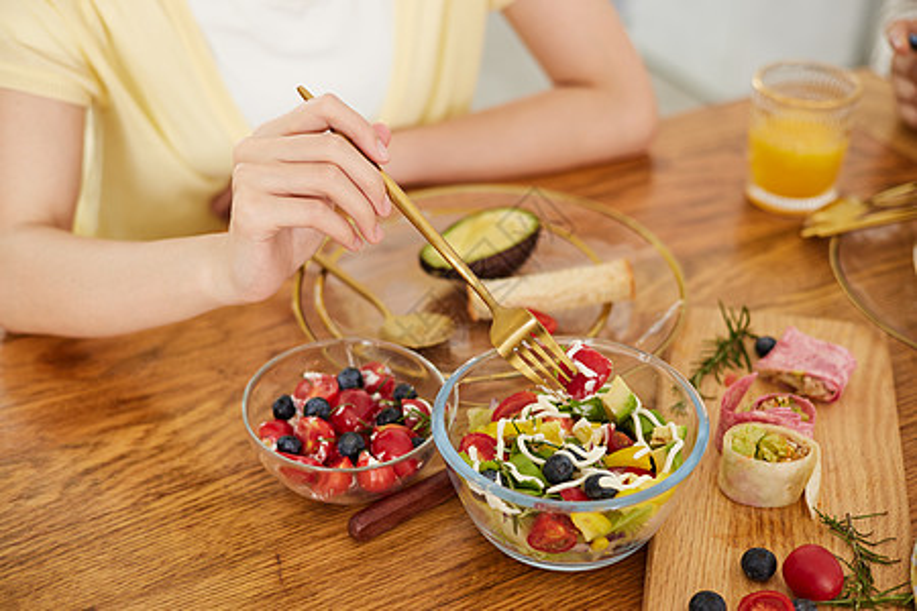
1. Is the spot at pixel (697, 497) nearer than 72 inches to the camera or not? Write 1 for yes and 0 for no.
1
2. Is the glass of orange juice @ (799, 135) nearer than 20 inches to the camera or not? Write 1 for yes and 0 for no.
0
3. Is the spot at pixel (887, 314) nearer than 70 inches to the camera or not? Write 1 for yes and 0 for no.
1
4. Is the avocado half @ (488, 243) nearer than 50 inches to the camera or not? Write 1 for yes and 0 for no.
1
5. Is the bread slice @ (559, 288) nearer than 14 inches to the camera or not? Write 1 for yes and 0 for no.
0
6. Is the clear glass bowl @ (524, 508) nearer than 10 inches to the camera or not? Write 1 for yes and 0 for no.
0
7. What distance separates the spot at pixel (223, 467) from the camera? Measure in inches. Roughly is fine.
Approximately 31 inches.
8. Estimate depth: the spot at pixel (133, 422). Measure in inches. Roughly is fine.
Approximately 32 inches.
